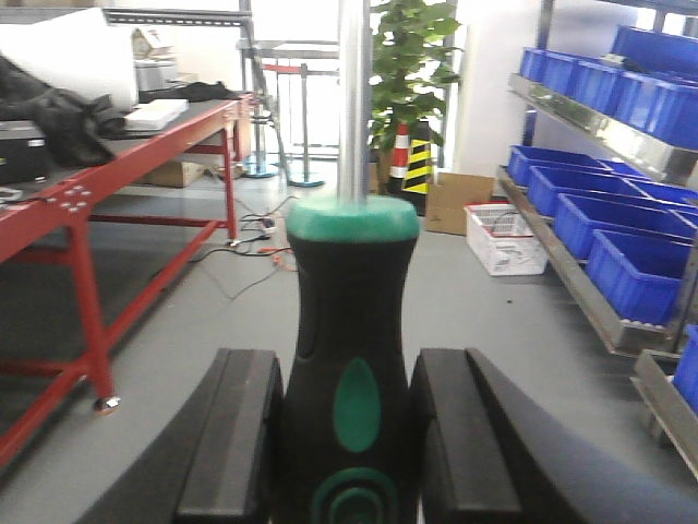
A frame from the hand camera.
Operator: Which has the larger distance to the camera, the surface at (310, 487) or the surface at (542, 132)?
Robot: the surface at (542, 132)
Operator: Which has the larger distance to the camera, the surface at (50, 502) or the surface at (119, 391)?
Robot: the surface at (119, 391)
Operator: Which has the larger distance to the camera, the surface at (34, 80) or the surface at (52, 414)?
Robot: the surface at (34, 80)
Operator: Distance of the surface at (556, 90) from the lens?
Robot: 2.33m
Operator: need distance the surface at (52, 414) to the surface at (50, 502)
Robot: 0.38m
